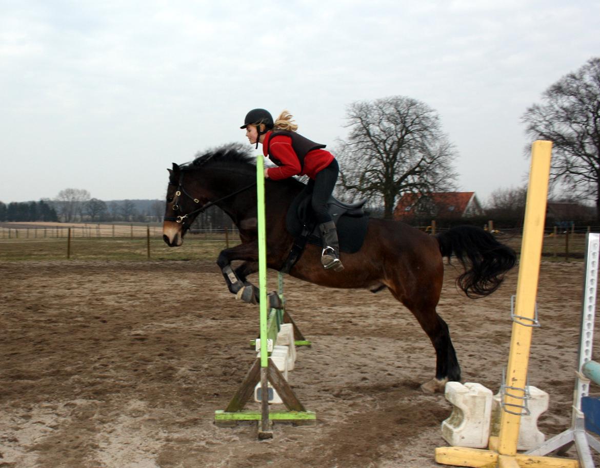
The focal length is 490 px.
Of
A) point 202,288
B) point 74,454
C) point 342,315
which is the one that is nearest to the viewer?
point 74,454

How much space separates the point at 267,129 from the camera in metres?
4.40

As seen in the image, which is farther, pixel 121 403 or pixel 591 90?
pixel 591 90

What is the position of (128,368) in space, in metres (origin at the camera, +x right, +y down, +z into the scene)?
(-1.83, 1.43, 5.23)

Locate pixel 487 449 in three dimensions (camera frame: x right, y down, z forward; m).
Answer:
(1.29, 1.48, 3.36)

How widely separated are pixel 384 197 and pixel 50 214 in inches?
1894

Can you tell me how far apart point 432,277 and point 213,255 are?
15.7m

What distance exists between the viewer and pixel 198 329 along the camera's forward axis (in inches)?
286

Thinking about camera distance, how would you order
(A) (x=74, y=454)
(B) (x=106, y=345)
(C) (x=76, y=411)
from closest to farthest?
(A) (x=74, y=454)
(C) (x=76, y=411)
(B) (x=106, y=345)

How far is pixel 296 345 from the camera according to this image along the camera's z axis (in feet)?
20.6

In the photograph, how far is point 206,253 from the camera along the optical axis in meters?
20.5

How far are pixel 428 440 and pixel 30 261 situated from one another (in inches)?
678

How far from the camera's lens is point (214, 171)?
479 centimetres

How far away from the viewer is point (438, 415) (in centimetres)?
396

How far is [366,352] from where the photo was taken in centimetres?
602

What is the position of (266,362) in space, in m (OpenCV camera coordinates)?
(-0.25, 0.96, 3.65)

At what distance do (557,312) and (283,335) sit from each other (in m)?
5.56

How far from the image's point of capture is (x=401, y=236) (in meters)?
4.57

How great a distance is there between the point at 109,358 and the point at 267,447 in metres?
2.95

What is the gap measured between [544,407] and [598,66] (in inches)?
1337

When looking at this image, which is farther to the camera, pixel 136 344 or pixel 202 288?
pixel 202 288

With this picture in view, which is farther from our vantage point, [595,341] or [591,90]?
[591,90]

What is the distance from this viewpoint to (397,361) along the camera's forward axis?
5.60 meters
